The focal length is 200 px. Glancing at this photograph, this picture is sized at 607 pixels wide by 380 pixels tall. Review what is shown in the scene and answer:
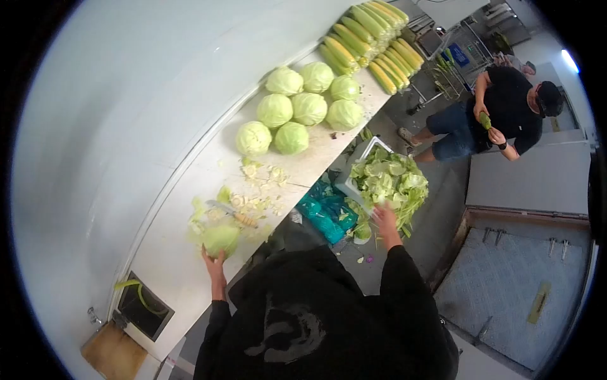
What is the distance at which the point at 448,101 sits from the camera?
1179 mm

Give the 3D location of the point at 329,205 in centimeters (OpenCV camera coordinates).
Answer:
(16.9, 7.9, 147.6)

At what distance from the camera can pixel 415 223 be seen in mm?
2182

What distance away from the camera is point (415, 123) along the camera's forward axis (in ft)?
5.415

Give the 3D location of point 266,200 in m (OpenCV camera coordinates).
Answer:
(-0.155, 0.020, 0.726)

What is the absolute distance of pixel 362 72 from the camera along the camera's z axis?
787 millimetres

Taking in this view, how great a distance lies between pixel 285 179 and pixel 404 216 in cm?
102.2

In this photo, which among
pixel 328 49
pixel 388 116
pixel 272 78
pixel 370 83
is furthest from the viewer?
pixel 388 116

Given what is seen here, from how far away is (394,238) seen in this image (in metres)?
0.586

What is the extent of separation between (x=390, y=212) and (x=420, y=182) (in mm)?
698

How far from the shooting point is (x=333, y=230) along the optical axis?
1.430 metres

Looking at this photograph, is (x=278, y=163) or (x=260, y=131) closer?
(x=260, y=131)

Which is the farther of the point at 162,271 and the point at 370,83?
the point at 370,83

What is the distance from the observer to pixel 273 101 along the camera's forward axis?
61.4cm

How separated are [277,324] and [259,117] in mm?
636

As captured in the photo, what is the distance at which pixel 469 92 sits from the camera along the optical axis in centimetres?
96.2

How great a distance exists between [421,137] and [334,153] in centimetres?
143.6

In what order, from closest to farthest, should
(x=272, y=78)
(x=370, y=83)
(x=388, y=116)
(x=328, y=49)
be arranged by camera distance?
(x=272, y=78), (x=328, y=49), (x=370, y=83), (x=388, y=116)

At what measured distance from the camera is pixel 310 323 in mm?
296

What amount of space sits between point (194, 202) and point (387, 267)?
0.706 meters

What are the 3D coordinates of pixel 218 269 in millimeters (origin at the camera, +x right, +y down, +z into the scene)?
(-290, 242, 554)

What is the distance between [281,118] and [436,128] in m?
1.571

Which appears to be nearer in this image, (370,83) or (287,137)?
(287,137)
